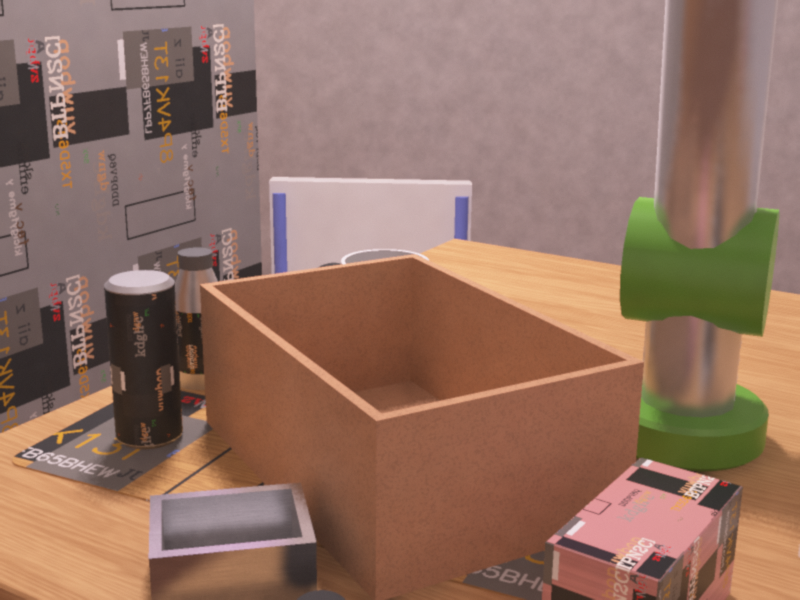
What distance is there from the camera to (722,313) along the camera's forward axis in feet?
2.617

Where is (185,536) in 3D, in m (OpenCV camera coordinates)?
(-0.139, 0.153, 0.699)

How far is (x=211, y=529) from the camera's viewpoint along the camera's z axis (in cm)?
70.1

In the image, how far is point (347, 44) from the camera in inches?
141.14

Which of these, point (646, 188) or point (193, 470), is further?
point (646, 188)

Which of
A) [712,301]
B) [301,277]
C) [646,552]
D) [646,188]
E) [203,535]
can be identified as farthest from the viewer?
[646,188]

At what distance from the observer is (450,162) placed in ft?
12.108

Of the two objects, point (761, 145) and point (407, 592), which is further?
point (761, 145)

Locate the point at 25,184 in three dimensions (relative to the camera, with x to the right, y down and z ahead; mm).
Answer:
(-449, -138, 1293)

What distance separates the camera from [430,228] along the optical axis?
2.254 meters

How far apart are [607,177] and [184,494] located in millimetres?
3152

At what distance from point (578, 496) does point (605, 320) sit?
477 mm

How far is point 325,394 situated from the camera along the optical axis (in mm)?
676

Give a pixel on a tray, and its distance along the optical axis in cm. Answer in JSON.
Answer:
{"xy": [232, 563], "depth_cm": 63.3}

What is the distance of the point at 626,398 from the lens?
712mm

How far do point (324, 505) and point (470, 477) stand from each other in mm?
103

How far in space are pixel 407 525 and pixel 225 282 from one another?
0.999 feet

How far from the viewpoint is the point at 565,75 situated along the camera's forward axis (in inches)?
141.13
